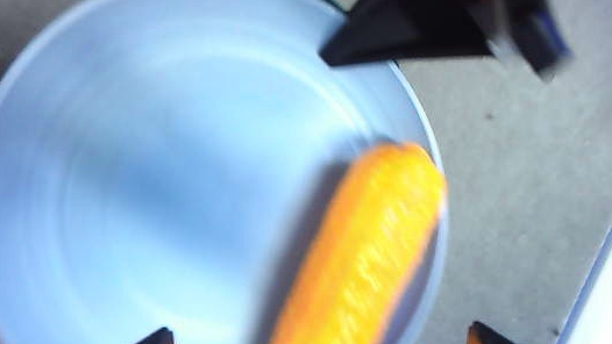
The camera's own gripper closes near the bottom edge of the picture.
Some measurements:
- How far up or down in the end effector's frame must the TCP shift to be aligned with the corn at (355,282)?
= down 4.8 centimetres
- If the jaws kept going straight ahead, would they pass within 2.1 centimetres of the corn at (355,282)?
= no
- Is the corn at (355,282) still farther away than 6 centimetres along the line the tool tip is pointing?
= yes
